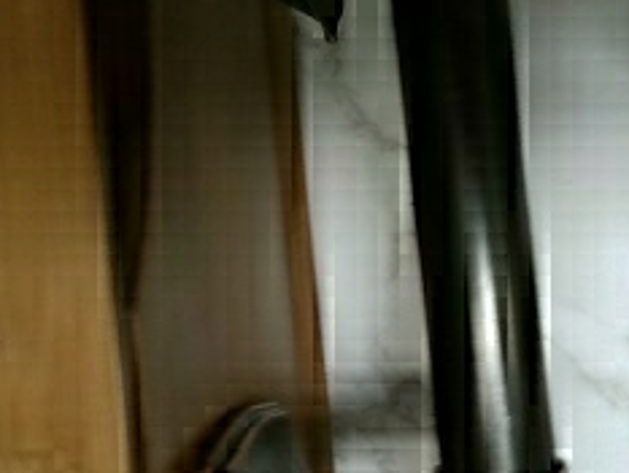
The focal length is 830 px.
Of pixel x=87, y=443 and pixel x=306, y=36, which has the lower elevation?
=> Pixel x=306, y=36.
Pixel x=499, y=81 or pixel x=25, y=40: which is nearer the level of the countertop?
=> Pixel x=499, y=81.
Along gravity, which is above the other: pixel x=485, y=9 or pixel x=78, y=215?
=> Pixel x=78, y=215.
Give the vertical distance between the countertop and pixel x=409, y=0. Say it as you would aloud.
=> Eight centimetres.
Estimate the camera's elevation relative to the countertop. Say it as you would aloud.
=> Twenty-three centimetres.
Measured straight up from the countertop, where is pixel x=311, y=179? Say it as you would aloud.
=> Zero centimetres.
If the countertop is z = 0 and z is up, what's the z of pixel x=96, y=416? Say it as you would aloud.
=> Thirteen centimetres.
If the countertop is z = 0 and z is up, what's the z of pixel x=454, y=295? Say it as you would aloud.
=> Eight centimetres.
